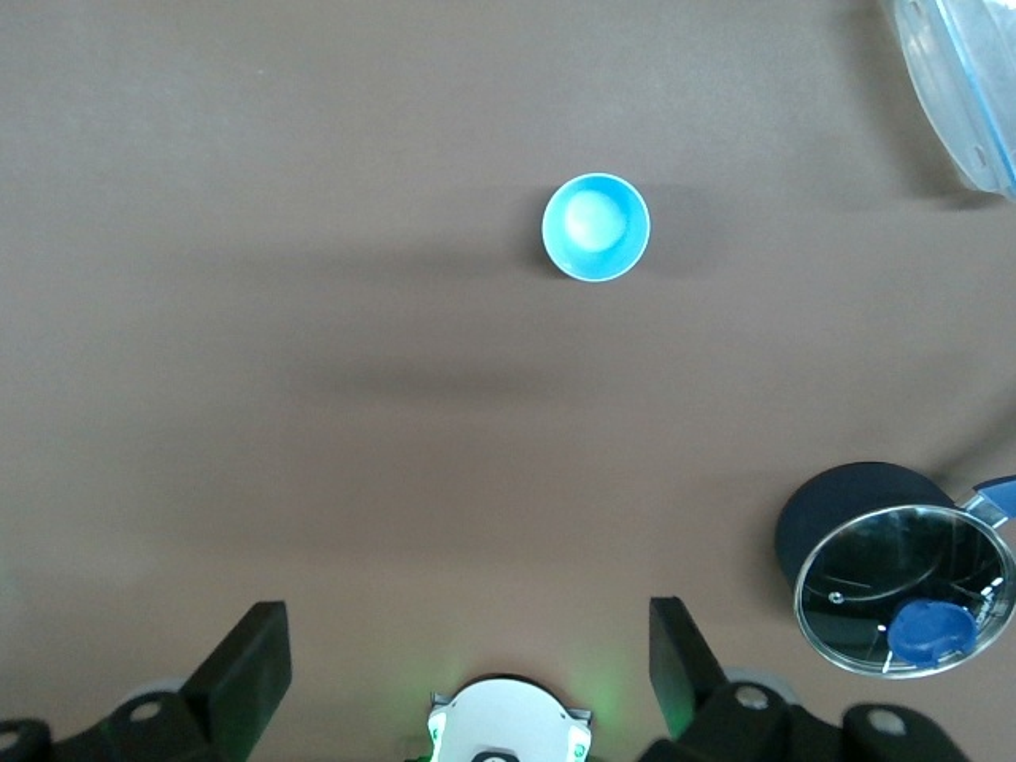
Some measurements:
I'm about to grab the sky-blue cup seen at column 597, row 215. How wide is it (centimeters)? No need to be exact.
8 cm

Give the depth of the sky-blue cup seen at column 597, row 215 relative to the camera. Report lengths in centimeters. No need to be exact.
49 cm

